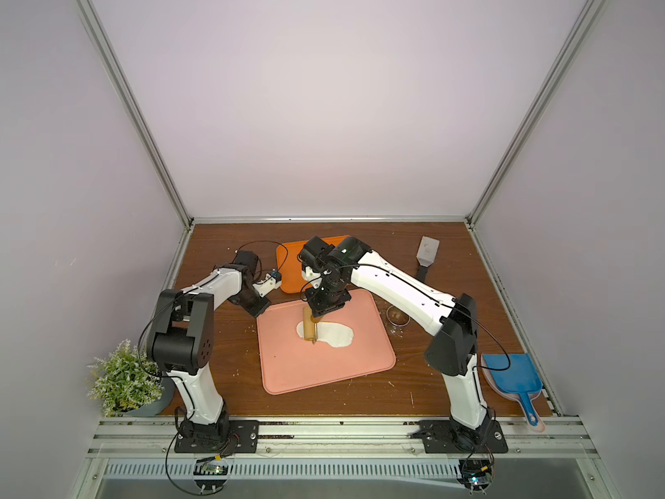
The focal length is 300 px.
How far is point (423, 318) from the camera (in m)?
0.514
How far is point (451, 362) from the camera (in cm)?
50.5
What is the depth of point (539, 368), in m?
0.901
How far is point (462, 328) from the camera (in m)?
0.539
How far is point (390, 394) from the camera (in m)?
0.815
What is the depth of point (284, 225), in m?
1.254
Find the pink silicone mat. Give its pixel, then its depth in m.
(281, 347), 0.901 m
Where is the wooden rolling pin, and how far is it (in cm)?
(309, 330), 85.8 cm
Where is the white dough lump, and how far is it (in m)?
(339, 336), 0.910 m
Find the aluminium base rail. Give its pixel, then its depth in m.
(147, 446), 0.746 m
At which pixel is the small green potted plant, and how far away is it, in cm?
(124, 381), 67.4 cm
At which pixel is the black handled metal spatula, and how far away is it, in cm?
(426, 255), 112.4 cm
